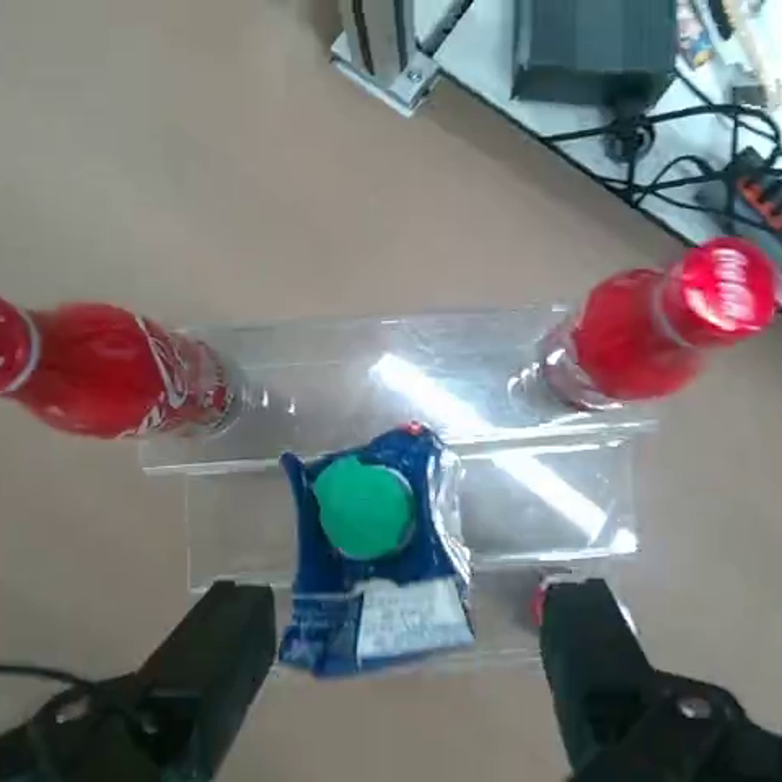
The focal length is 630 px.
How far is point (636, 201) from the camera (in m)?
0.51
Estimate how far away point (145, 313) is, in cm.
49.7
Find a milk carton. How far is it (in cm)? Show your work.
Pixel: (372, 553)
Opposite edges: (366, 446), (377, 670)
Size in pixels = sqrt((377 - 366)^2 + (670 - 446)^2) = 224 px
True size ≈ 7.6 cm
Depth = focal length * true size / size in pixels = 630 * 7.6 / 224 = 21.4 cm
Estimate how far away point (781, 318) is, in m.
0.51
